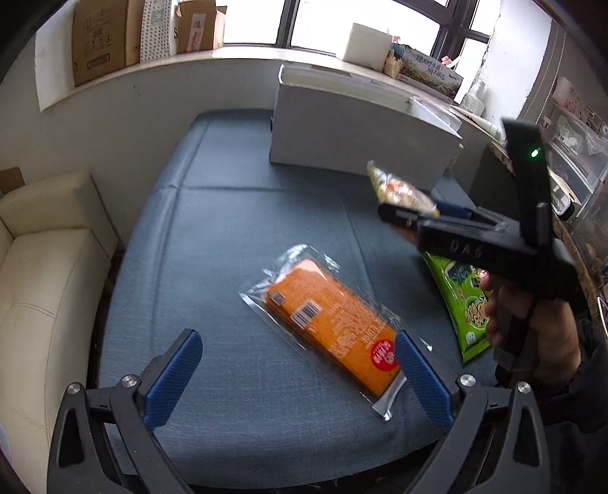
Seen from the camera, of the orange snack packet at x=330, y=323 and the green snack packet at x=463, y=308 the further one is the green snack packet.
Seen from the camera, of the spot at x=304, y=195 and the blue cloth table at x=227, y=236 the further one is the spot at x=304, y=195.
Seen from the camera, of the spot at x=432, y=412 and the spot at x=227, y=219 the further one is the spot at x=227, y=219.
